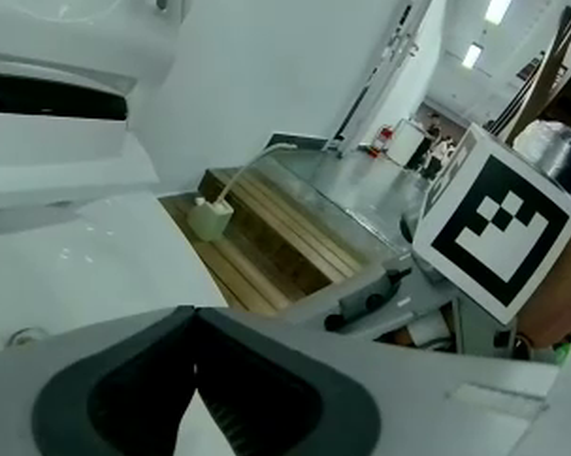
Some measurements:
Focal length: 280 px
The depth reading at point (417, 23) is 1773 mm.
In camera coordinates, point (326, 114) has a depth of 1731 mm.
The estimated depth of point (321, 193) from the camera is 1512 mm.
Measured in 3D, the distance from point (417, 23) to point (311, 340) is 2431 mm.
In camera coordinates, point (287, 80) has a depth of 1106 mm.
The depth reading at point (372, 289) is 199 mm.
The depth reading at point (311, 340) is 93 mm.
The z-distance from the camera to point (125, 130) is 347 mm.
